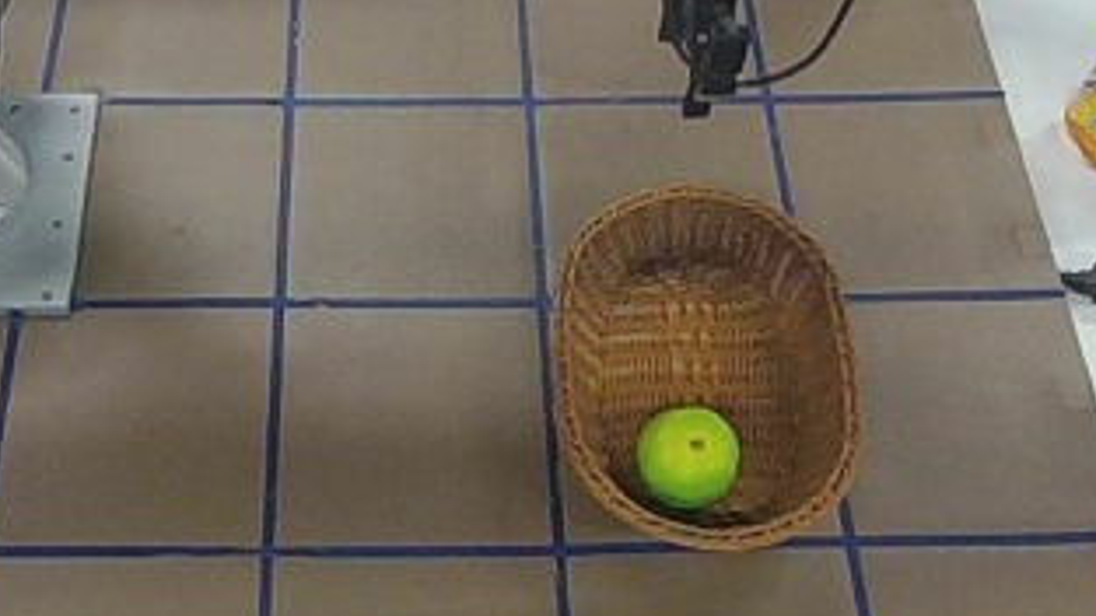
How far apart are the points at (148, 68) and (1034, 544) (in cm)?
93.3
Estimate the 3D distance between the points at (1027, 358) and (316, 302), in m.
0.636
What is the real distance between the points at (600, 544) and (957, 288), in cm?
42.5
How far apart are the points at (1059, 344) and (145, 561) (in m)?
0.821
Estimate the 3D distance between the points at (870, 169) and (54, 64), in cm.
82.3
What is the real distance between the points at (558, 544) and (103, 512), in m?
0.380
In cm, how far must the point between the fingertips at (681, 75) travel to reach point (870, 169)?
29.2
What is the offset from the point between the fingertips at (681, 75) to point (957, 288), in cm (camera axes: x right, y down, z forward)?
27.6, 17.1, 10.9
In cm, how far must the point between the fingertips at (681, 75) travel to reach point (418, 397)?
35.1
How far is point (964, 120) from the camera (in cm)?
127.9
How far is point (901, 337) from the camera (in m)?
1.156
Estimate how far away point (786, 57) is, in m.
1.320
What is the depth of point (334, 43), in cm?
134.2
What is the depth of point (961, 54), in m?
1.324
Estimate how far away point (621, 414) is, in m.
1.104
